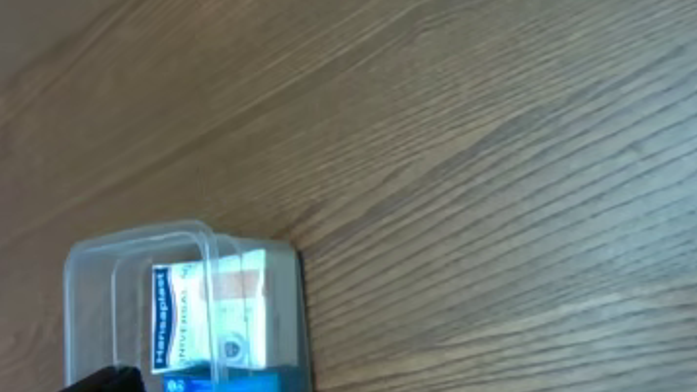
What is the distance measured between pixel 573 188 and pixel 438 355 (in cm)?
13.9

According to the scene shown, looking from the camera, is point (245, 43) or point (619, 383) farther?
point (245, 43)

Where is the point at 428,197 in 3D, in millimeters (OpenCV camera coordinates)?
(54, 1, 420)

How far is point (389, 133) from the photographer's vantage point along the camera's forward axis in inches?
17.31

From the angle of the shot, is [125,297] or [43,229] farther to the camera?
[43,229]

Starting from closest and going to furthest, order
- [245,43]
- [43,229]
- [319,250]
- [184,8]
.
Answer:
[319,250] → [245,43] → [184,8] → [43,229]

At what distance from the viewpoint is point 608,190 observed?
13.96 inches

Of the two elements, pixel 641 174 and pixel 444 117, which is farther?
pixel 444 117

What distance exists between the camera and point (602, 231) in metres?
0.356

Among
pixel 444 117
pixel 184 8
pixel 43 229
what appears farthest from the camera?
pixel 43 229

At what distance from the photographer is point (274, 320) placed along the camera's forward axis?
440 millimetres

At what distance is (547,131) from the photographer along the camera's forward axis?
1.238ft

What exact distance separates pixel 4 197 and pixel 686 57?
2.087ft

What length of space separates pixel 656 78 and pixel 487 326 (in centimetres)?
18.2

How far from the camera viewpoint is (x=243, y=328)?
0.437 meters

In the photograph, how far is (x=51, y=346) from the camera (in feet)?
2.041

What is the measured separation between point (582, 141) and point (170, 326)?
0.312 metres

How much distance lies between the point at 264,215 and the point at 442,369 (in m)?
0.180

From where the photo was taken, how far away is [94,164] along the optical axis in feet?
1.996

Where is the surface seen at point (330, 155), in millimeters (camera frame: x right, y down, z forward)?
(-11, -30, 466)

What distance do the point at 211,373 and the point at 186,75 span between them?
249mm

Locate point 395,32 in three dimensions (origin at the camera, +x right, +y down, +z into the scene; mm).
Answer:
(34, -116, 443)

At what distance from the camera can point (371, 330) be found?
0.437m
